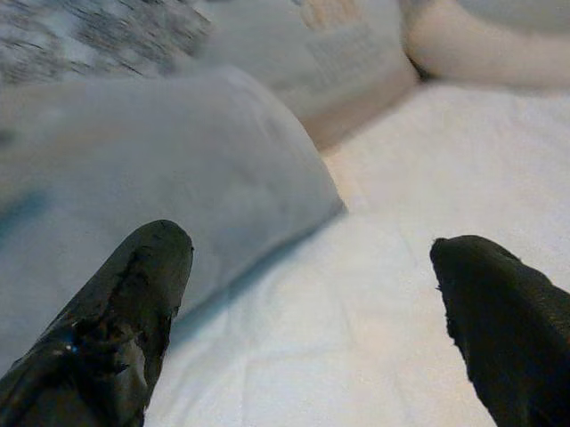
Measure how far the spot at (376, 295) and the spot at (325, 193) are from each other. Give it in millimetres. 154
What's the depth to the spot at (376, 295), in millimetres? 336
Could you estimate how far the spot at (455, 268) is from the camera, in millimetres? 91
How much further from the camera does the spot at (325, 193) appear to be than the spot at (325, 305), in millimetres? 116
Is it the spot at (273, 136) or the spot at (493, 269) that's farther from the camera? spot at (273, 136)
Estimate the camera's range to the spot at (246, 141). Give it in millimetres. 356
